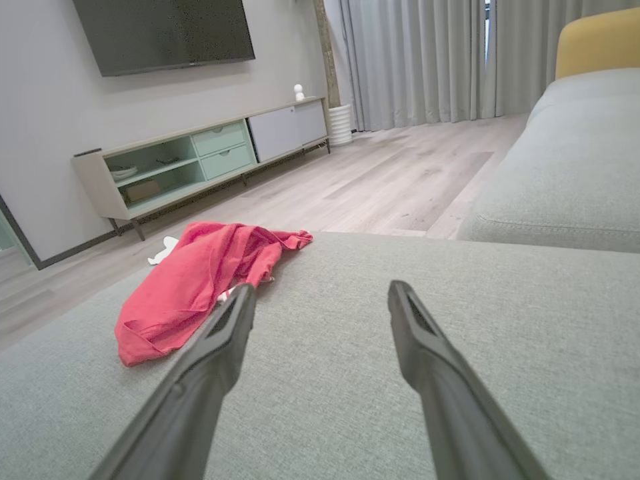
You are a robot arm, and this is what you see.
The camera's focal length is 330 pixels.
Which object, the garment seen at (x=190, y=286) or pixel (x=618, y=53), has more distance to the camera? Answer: Pixel (x=618, y=53)
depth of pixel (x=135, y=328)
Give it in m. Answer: 0.3 metres
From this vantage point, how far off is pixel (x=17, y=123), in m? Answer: 1.6 metres
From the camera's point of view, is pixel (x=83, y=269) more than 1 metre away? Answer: Yes
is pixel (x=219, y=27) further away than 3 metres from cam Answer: No
